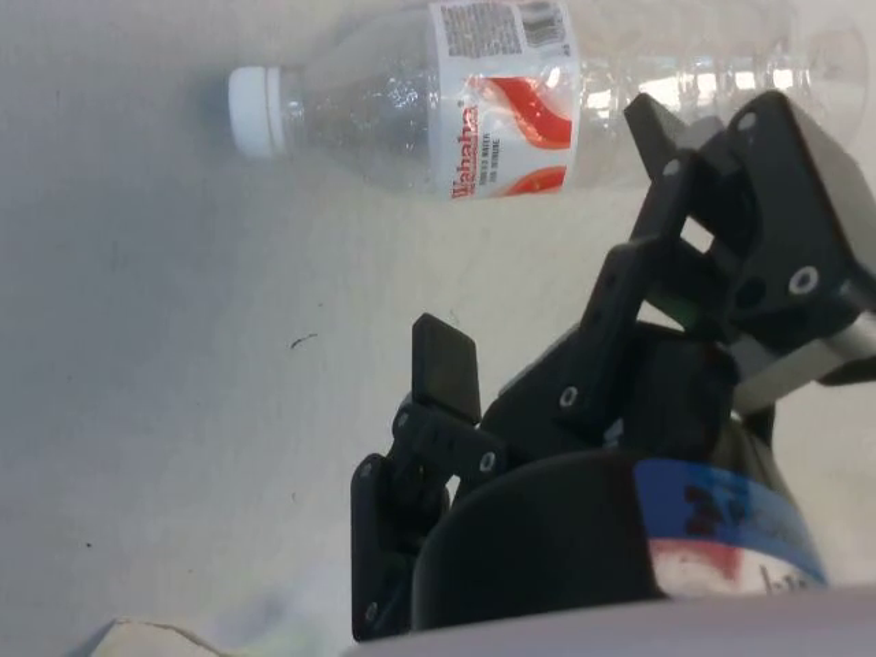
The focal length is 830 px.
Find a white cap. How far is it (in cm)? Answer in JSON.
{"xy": [253, 85], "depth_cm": 29.4}
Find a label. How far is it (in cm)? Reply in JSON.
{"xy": [509, 106], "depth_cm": 28.3}
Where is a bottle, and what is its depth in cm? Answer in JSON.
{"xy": [452, 99], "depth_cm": 28.1}
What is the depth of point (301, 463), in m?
0.49
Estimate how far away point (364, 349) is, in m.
0.43
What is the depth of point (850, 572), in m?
0.63
